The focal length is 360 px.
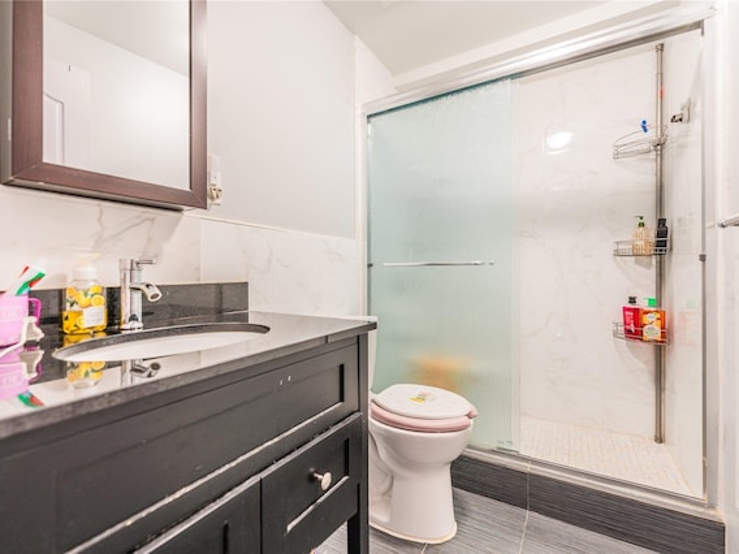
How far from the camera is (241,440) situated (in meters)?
0.57

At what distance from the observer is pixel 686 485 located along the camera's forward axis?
1.34m

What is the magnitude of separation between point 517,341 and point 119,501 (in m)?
1.49

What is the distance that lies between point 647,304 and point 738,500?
3.35ft

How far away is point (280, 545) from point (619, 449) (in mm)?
1841

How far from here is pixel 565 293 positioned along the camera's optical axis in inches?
81.8

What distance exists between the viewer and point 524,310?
7.23ft

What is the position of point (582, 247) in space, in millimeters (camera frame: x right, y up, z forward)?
(1215, 167, 2028)

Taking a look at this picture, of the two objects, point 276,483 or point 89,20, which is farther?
point 89,20

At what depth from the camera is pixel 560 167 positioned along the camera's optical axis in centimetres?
208

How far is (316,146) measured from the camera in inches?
64.1

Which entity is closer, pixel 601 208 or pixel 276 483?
pixel 276 483

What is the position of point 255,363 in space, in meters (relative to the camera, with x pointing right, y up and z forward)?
(-0.18, -0.14, 0.57)

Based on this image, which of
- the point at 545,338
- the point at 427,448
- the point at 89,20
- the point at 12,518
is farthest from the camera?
the point at 545,338

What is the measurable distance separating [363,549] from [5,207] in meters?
1.08

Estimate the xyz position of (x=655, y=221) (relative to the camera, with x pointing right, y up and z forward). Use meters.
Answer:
(1.48, 0.29, 1.83)

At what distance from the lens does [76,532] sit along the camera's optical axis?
1.29 ft

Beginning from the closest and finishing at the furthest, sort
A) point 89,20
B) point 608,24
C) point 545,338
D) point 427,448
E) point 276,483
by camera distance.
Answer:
point 276,483 < point 89,20 < point 427,448 < point 608,24 < point 545,338

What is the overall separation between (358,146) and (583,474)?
180cm

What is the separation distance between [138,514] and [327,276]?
1.25 meters

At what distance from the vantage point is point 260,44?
1346 millimetres

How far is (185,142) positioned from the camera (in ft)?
3.31

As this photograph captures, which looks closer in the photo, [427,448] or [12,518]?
[12,518]
